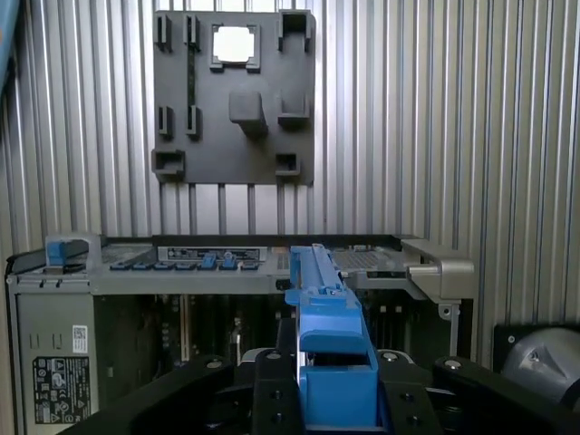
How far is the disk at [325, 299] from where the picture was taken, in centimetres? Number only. 12.6
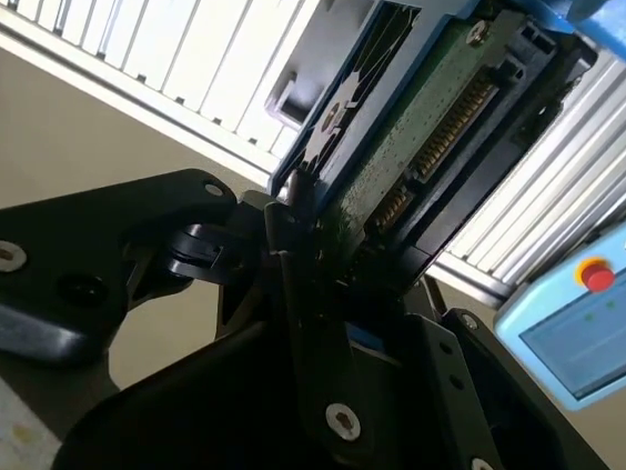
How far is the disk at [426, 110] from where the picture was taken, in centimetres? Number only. 10.8
